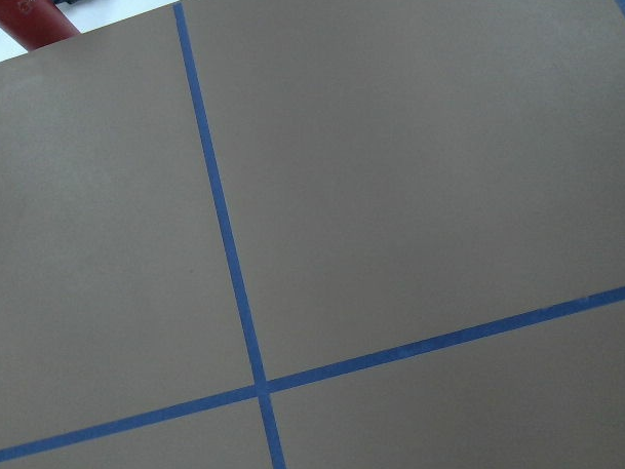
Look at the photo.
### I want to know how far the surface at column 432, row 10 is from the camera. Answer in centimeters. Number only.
44.7

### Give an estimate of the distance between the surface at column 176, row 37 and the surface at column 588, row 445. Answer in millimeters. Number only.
504

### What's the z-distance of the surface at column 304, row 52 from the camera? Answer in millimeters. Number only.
454

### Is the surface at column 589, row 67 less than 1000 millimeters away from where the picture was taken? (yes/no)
Yes

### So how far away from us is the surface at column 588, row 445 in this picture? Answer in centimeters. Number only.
34.7

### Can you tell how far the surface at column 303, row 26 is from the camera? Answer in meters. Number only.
0.462

